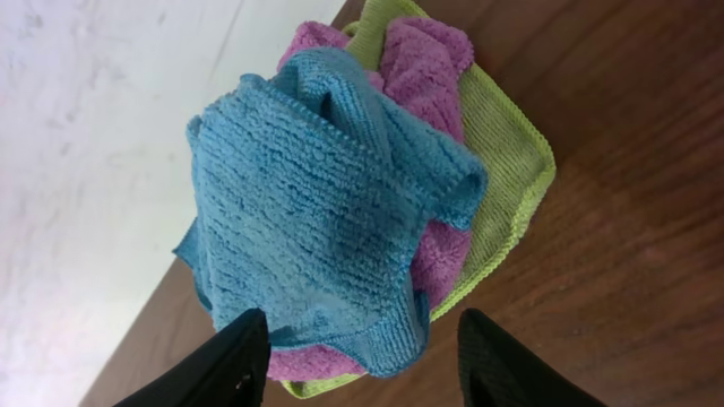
The axial distance from the jaws to the lime-green cloth at (506,144) is 9 centimetres.
From the hand's current position, the purple cloth at (428,69) is to the right.
Pointing the fingers straight at the lime-green cloth at (506,144) calls for a shift of 6 centimetres to the right and 3 centimetres up.
